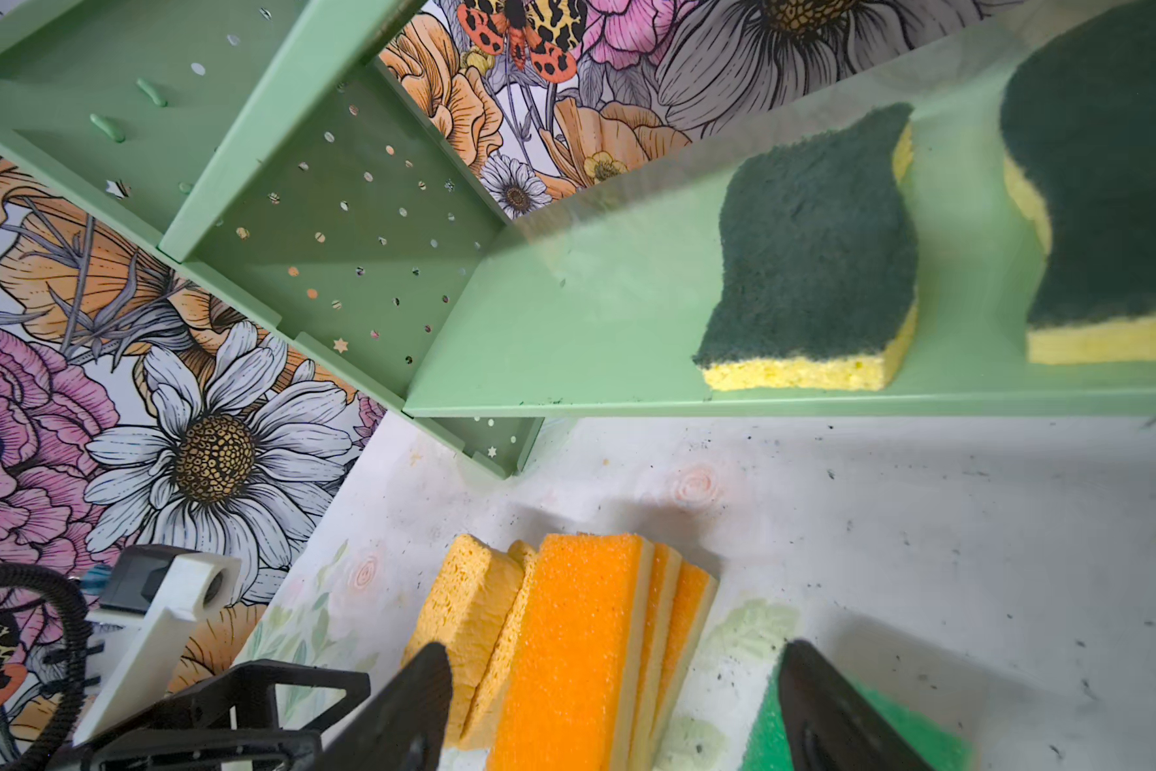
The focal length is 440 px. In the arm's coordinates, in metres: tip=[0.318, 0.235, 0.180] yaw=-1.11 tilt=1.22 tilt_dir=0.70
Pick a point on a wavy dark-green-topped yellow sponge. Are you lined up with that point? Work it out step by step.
Wavy dark-green-topped yellow sponge: at (812, 319)
Where the gripper would land, going straight down: (805, 734)
Offset right in the image ≈ 0.063 m
Offset up in the image ≈ 0.091 m
Image right, in the arm's axes = (cos(yaw), sin(yaw)) = (cos(-1.11), sin(-1.11)) = (0.445, -0.896)
Image up, in the arm's axes = (-sin(yaw), cos(yaw)) = (0.896, 0.445)
Move = offset right × image right + offset up × image up = 0.063 × (0.445, -0.896) + 0.091 × (0.896, 0.445) = (0.110, -0.016) m
Target = tip + move = (0.318, 0.235) + (0.110, -0.016) = (0.428, 0.219) m
Distance to move = √(0.110² + (-0.016)²) = 0.111 m
Lined up (within 0.02 m)? 0.111 ≥ 0.02, so no
